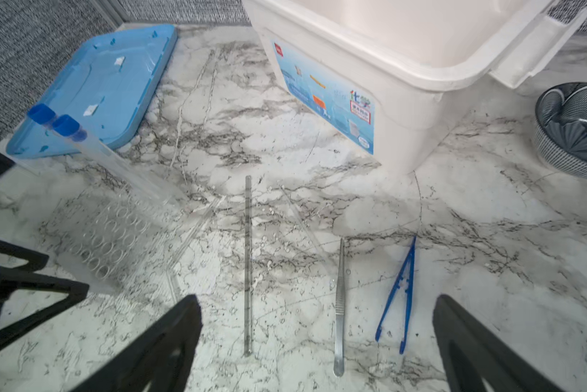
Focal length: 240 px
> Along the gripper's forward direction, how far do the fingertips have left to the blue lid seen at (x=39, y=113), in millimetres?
150 millimetres.
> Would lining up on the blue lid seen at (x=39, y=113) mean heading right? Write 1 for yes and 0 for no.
0
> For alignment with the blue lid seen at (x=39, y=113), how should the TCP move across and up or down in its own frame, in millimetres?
Left 240 millimetres and up 35 millimetres.
